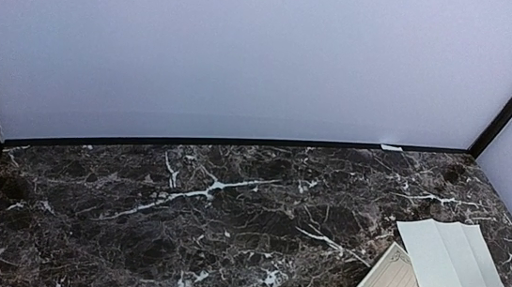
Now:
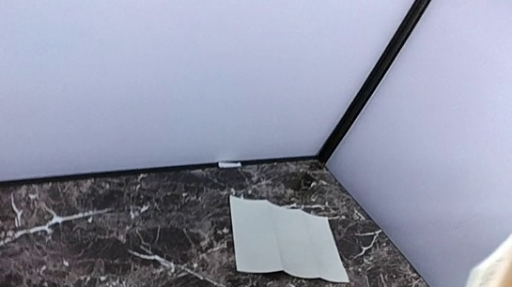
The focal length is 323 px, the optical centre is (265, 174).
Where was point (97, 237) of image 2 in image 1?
[263, 209]
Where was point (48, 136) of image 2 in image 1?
[215, 95]
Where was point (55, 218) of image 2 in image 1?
[217, 183]
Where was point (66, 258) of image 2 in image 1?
[227, 228]
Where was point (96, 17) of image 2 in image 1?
out of view
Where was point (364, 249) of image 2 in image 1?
[510, 255]
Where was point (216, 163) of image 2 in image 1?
[379, 145]
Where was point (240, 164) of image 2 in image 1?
[401, 149]
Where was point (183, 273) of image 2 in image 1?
[351, 258]
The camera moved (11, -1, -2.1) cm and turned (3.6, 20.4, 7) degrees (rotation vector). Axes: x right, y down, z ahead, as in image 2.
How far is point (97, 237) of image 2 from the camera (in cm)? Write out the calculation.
Same point in image 1: (263, 209)
Lens distortion: too large to triangulate
Depth: about 46.2 cm
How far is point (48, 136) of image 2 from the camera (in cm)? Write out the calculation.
Same point in image 1: (215, 95)
Lens distortion: too large to triangulate
Depth: about 46.3 cm
